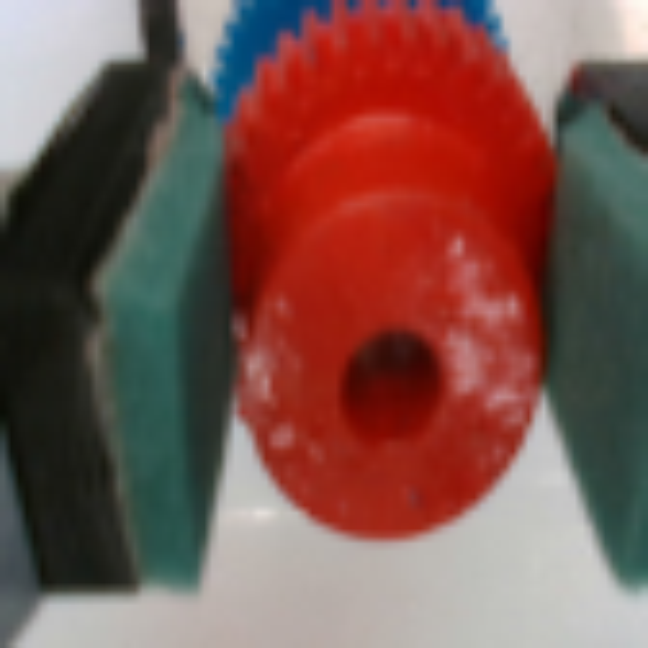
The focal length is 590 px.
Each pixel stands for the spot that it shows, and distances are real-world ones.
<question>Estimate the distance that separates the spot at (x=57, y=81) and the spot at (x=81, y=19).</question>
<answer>2.9 centimeters</answer>
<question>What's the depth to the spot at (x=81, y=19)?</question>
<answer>23.0 centimeters</answer>
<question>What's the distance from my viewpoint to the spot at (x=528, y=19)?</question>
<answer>21.8 centimeters</answer>
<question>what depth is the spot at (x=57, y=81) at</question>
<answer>23.6 centimeters</answer>
